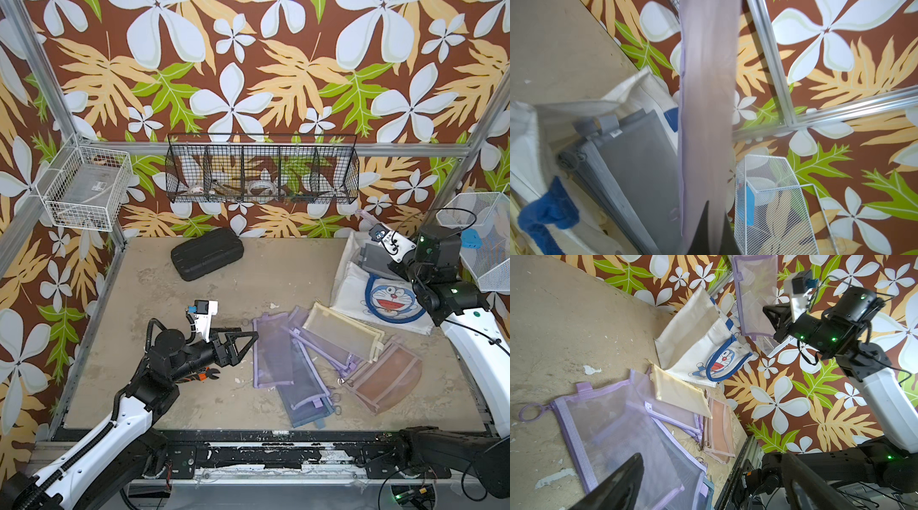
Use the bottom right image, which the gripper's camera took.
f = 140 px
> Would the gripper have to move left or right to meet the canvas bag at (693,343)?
left
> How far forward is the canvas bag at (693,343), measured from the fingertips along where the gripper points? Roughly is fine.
approximately 350 mm
